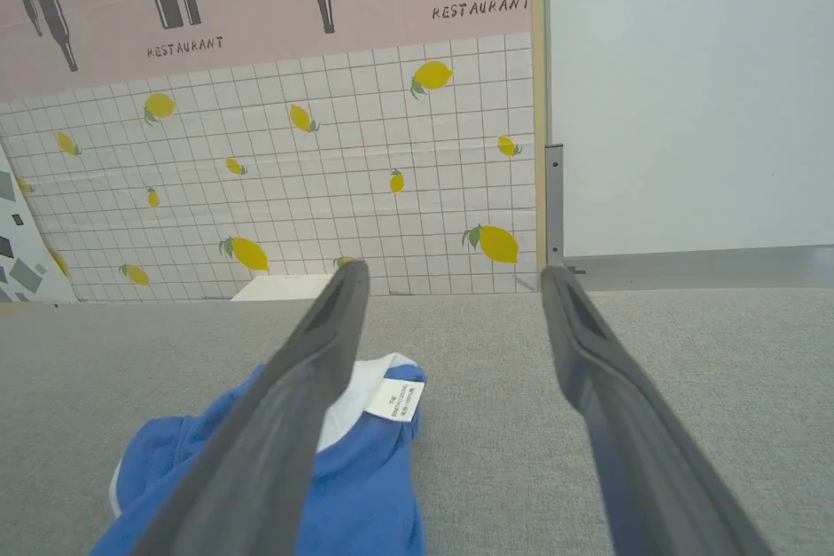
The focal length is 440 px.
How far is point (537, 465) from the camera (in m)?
0.25
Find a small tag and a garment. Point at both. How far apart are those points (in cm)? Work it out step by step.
Small tag: pixel (393, 403), depth ≈ 23.8 cm
Garment: pixel (362, 519), depth ≈ 18.9 cm
Difference across the image ≈ 3.3 cm
Depth difference = 23.8 − 18.9 = 4.9 cm
Distance = √(difference across the image² + depth difference²) = √(3.3² + 4.9²) = 5.9 cm
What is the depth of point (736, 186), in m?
0.98
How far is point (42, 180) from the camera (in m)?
1.05
